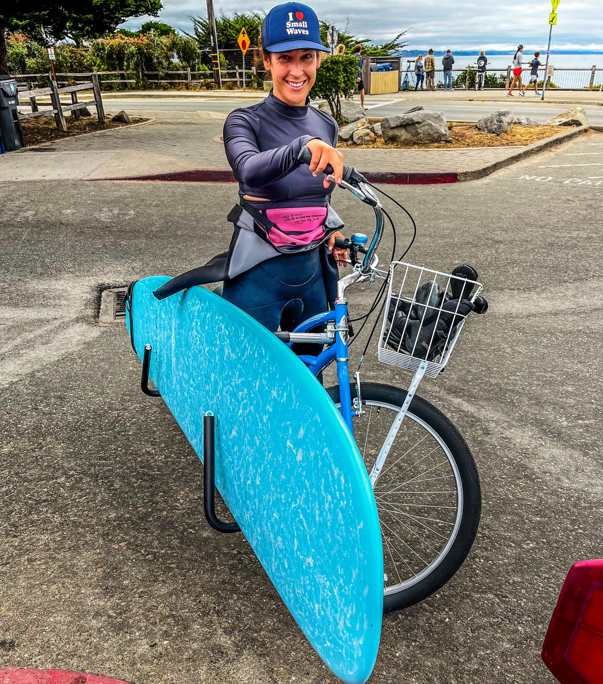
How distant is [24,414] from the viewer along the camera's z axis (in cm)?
365

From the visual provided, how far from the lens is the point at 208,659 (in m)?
2.11

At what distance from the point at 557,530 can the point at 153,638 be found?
1807mm

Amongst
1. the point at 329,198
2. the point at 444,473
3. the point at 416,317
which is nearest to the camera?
the point at 416,317

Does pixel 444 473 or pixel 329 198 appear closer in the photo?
pixel 329 198

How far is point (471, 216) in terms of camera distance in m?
7.93

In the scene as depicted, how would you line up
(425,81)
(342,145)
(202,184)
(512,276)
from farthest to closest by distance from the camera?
(425,81) > (342,145) > (202,184) > (512,276)

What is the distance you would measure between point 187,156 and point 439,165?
4.77 metres

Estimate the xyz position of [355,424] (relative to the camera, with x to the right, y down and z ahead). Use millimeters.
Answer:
(301, 463, 3344)

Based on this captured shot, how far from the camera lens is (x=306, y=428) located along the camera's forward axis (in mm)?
1712

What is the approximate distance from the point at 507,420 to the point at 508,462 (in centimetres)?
44

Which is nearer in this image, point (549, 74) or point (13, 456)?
point (13, 456)

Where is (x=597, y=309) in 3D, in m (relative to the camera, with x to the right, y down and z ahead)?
(2.54, -0.28, 5.13)

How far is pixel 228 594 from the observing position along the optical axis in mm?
2385

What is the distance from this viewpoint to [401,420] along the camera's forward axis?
7.41ft

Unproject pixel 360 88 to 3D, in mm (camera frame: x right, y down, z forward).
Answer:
(2177, -9400, 22062)

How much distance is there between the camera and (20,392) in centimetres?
391

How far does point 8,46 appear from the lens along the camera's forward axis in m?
32.9

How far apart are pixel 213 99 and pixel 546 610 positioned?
28284mm

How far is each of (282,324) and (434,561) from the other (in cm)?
125

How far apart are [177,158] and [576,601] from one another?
36.4 ft

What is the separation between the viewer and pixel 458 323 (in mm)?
1988

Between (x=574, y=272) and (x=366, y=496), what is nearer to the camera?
(x=366, y=496)
